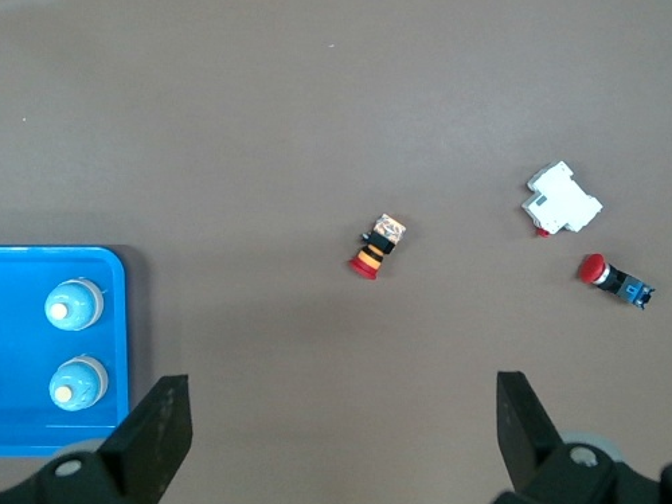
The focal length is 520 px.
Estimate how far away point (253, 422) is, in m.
0.663
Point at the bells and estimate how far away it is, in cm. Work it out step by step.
Location: (75, 305)
Opposite edges: (57, 287), (93, 323)
Apparent size = √((93 - 57)² + (323 - 287)²) = 51 px
Physical size ≈ 6.1 cm
Depth = focal length × physical size / apparent size = 520 × 6.1 / 51 = 62.2 cm
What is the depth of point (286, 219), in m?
0.652
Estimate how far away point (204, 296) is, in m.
0.661
